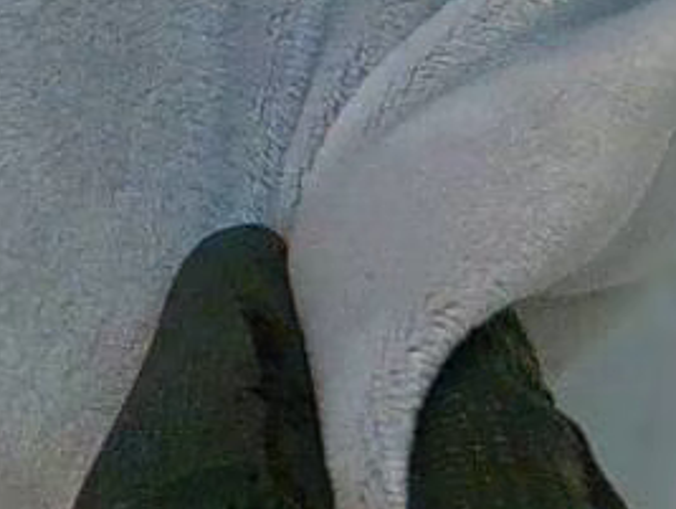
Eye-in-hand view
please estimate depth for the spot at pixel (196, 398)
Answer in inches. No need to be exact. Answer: 3 inches
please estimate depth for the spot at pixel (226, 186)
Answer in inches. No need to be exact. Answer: 4 inches
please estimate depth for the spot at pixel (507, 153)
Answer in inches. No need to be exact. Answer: 3 inches
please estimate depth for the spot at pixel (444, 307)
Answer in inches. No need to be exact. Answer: 3 inches
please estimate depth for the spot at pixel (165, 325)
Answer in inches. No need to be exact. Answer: 3 inches
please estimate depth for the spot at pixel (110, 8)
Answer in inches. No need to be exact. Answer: 4 inches
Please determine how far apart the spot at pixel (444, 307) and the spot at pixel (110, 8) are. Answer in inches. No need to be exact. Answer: 2 inches
